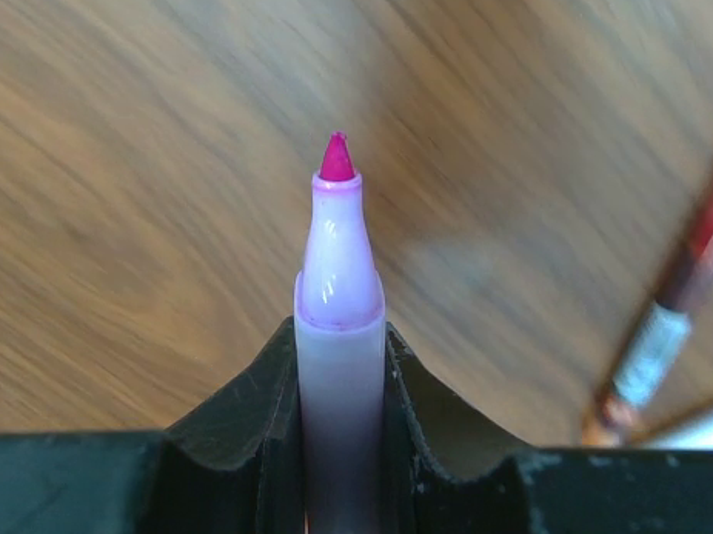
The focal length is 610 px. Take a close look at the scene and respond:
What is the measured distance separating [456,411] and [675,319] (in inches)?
3.97

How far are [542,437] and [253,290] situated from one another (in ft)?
0.350

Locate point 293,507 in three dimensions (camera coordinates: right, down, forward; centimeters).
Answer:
(-0.9, 3.4, 8.6)

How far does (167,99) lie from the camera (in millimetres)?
155

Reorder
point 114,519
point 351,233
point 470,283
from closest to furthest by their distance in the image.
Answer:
1. point 114,519
2. point 351,233
3. point 470,283

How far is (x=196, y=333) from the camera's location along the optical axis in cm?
19.8

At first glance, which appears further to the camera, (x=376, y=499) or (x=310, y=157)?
(x=310, y=157)

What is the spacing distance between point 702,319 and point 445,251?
0.074 meters

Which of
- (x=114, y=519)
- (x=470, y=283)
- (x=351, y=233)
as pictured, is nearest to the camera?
(x=114, y=519)

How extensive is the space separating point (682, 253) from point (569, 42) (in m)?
0.064

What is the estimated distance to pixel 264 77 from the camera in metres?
0.148

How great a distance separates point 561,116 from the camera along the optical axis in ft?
0.471

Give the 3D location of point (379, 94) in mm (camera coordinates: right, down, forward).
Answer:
(6, -42, 147)

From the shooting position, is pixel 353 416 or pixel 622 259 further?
pixel 622 259

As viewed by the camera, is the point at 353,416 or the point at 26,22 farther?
the point at 26,22

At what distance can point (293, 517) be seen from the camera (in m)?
0.087

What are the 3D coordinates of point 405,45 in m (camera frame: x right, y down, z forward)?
(0.011, -0.051, 0.139)

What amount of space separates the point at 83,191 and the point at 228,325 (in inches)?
2.33

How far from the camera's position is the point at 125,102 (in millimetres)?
157

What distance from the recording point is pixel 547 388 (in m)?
0.190

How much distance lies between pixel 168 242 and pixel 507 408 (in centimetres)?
11.9

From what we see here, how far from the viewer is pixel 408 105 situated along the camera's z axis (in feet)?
0.482

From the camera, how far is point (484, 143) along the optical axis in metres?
0.150
